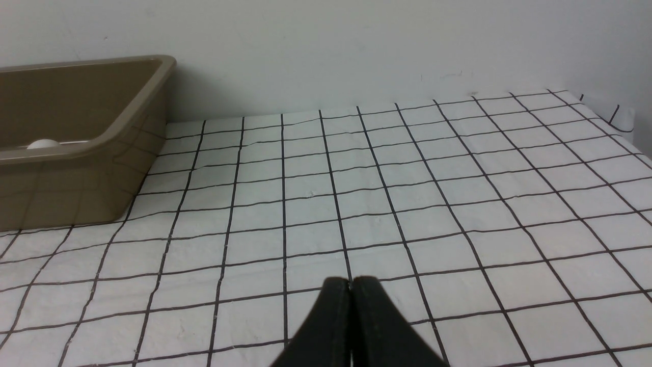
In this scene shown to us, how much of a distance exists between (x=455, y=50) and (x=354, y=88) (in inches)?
5.14

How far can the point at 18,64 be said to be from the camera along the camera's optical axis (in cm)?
55.0

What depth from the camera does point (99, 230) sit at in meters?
0.419

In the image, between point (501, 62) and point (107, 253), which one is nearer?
point (107, 253)

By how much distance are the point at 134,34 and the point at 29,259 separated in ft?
0.920

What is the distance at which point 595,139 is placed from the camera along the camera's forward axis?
48.6 cm

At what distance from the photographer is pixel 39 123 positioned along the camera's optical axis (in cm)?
56.2

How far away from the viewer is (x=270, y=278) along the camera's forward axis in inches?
13.87

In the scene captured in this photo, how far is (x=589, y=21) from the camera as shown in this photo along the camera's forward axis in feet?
1.802

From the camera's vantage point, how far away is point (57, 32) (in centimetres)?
53.1

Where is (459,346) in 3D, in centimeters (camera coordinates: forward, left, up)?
(29.1, -7.7, -9.7)

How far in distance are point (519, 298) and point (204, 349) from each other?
0.215 metres

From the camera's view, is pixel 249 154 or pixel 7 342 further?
pixel 249 154

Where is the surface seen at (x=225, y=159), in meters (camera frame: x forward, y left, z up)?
(0.509, 0.122, 0.035)

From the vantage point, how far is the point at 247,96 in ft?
1.919

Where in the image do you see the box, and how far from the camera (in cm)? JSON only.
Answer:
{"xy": [77, 178], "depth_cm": 38.2}

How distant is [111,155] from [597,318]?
38.3 centimetres

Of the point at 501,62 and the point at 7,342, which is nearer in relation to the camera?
the point at 7,342
